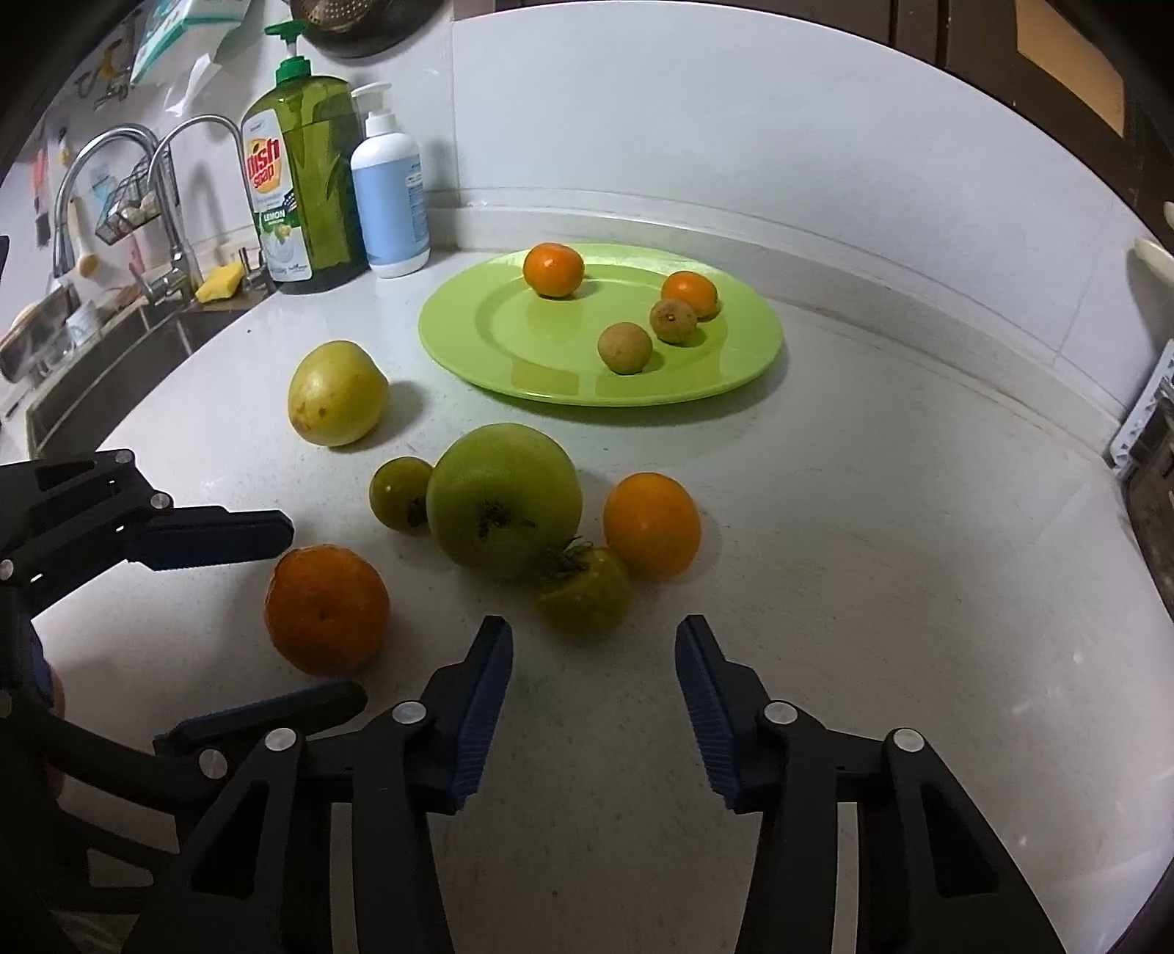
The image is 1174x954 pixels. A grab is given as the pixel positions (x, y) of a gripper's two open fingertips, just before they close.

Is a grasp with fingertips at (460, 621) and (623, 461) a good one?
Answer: Yes

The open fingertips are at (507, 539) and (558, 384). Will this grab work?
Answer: No

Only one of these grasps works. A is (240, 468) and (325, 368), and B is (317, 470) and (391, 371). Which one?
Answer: B

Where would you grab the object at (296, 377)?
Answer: [[277, 447], [409, 383]]

